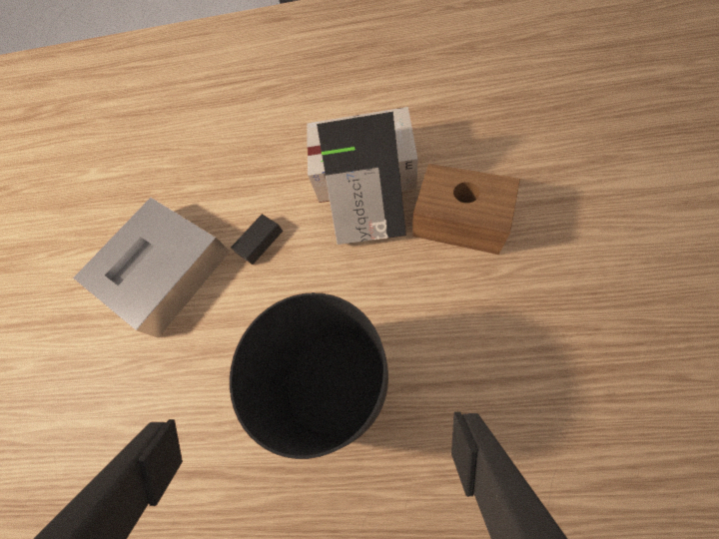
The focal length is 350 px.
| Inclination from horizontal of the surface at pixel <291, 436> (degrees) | 85 |
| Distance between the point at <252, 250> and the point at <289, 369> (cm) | 11.5 |
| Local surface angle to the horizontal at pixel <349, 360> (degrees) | 0 |
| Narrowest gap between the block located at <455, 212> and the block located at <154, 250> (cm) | 17.8 |
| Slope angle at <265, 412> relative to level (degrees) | 87 |
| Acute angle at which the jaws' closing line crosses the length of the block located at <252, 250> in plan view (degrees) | 51 |
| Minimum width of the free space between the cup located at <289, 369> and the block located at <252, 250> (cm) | 9.3 |
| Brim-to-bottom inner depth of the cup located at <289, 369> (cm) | 8.2 |
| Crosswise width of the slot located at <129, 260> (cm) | 2.0 |
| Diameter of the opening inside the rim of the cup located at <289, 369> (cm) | 9.0 |
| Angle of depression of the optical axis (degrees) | 65 |
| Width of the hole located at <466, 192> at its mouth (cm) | 2.1 |
